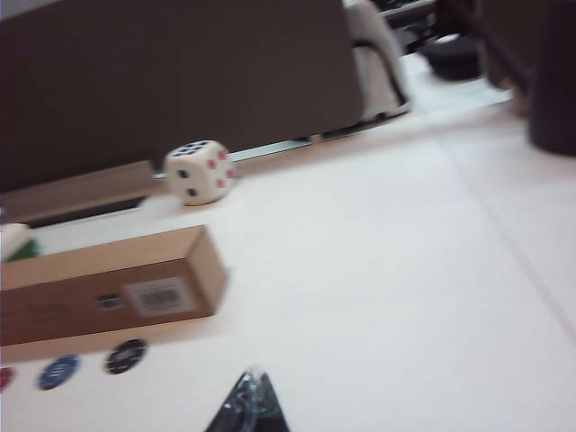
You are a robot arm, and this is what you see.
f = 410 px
Is the separation between the blue chip at 63,368 and the tool tip below 20 centimeters? Yes or no?
no
I need to know whether the rectangular box at 165,276 is less than 20 centimeters from the hand's fingertips. Yes or no?
no
